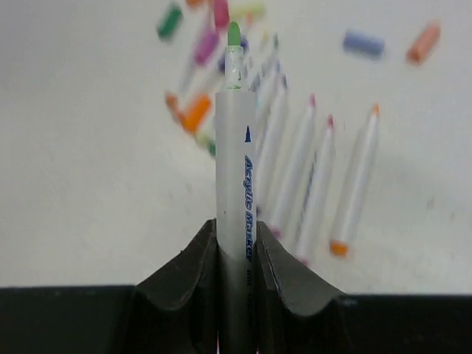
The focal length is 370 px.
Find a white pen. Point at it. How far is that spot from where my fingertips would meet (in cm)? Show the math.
Where the fingertips would meet: at (236, 215), depth ≈ 14.9 cm
White pen: at (350, 205), depth ≈ 25.2 cm
Forward = object depth - fingertip depth = 25.2 - 14.9 = 10.3 cm
Right of the fingertips ≈ 7.8 cm
Down from the fingertips ≈ 0.5 cm
Straight-line distance = √(forward² + right² + down²) = √(10.3² + 7.8² + 0.5²) = 12.9 cm
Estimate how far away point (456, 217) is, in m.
0.239
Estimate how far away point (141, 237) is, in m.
0.274
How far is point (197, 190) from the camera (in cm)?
27.8
